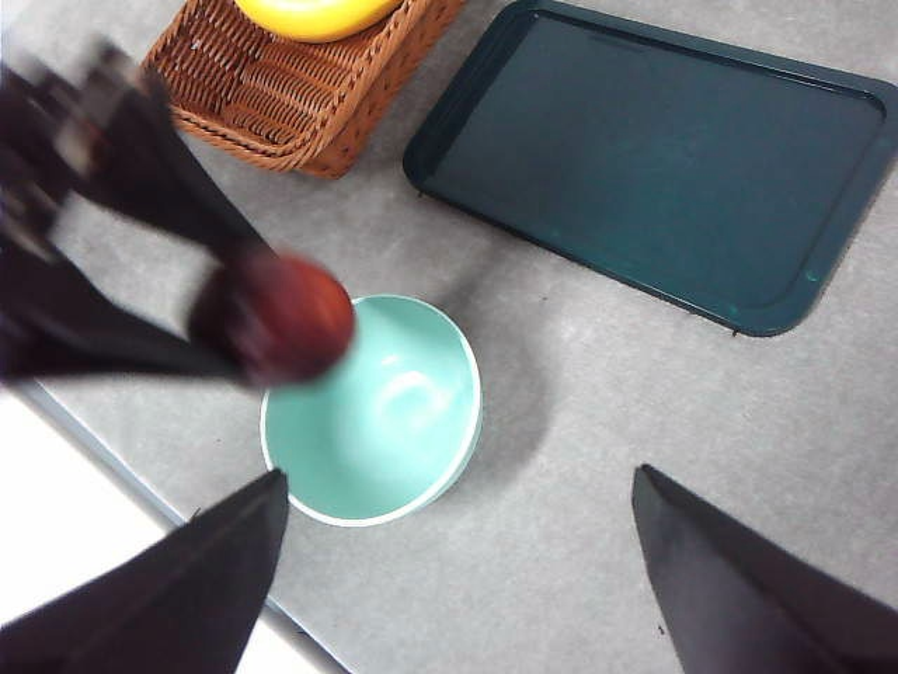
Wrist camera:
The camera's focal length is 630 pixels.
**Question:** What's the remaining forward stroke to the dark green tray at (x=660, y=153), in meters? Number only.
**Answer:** 0.288

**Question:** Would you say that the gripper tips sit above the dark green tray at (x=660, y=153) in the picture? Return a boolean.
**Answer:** False

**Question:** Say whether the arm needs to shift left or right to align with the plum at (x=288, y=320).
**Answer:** left

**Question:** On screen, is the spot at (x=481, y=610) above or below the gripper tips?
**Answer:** Below

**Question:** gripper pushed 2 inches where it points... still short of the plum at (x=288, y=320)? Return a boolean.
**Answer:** True

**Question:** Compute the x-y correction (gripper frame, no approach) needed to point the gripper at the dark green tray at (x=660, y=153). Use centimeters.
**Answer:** 11.9 to the right and 3.6 up

